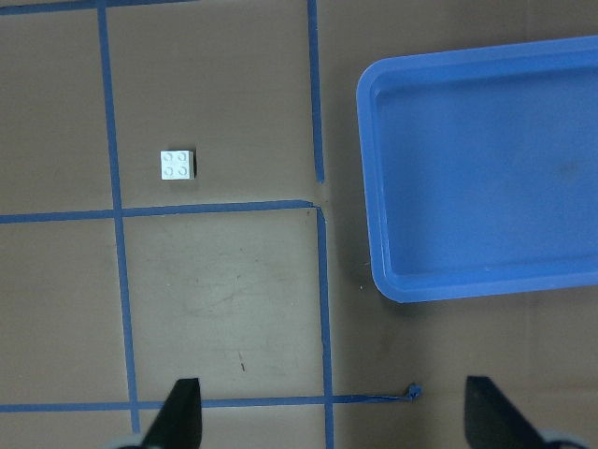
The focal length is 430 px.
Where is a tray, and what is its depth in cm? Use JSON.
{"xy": [480, 136], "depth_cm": 49.3}
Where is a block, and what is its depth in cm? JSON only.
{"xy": [177, 164], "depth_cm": 49.7}
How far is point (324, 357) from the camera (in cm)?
52.3
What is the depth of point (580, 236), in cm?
49.9
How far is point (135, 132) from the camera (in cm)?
50.7
